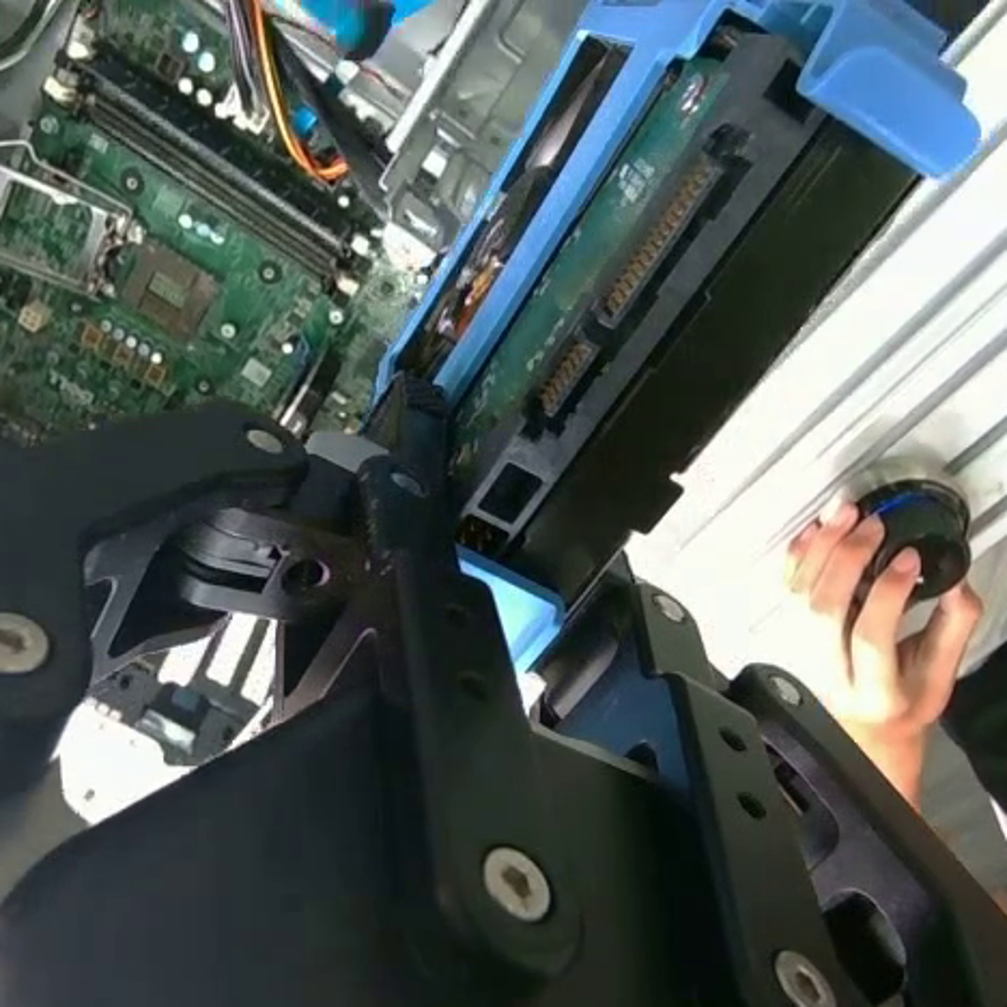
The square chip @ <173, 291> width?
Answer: 0.040m
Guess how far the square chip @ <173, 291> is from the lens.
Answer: 0.427m
